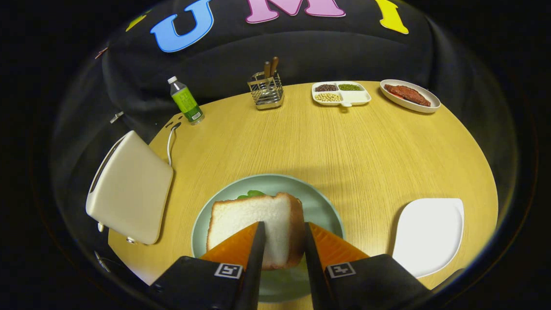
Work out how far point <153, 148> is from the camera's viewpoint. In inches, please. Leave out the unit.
19.8

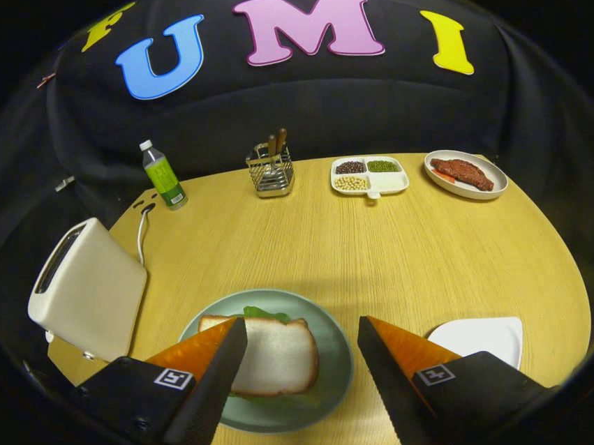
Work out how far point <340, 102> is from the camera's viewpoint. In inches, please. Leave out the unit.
20.3

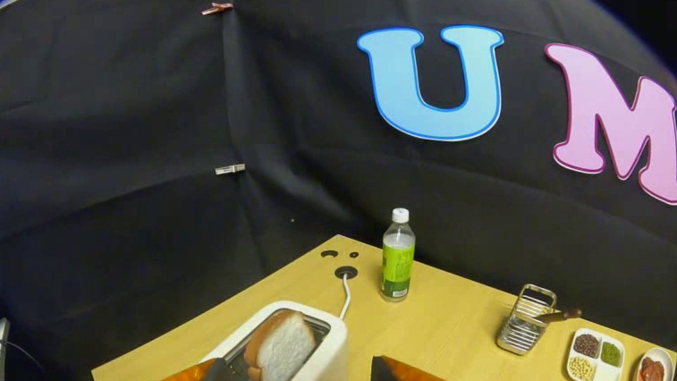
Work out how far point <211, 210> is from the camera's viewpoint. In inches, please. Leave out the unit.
35.2

